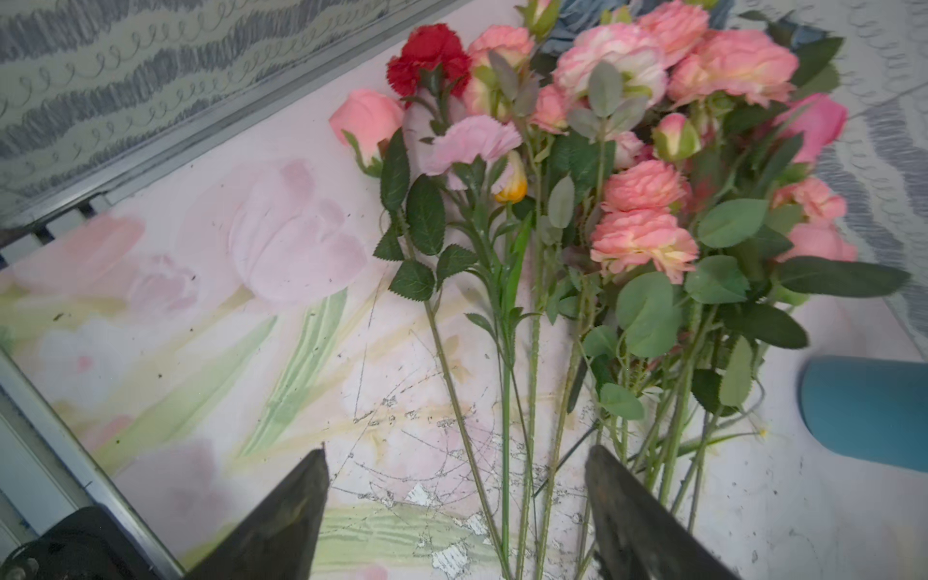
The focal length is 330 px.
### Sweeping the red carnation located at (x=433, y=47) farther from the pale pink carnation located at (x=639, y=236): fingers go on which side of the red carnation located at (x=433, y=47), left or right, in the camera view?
right

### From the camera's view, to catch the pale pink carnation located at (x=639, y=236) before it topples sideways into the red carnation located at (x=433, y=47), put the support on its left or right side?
left

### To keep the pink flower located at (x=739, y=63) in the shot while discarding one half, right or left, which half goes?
left

